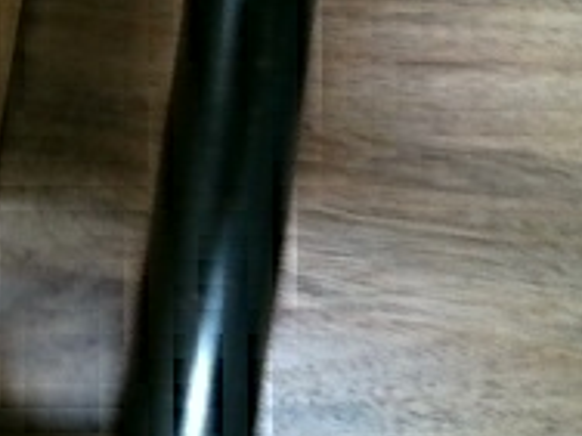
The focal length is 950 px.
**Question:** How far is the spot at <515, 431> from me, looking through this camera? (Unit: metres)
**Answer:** Approx. 0.215 m.

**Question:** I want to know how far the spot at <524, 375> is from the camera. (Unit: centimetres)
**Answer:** Approx. 21.7 cm.

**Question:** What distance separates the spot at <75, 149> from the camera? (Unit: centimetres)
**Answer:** Approx. 21.0 cm.

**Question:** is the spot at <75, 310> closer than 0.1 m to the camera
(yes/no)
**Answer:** No.

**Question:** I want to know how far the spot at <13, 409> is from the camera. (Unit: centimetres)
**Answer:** Approx. 20.2 cm.

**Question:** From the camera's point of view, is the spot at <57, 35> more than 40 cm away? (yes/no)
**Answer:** No.

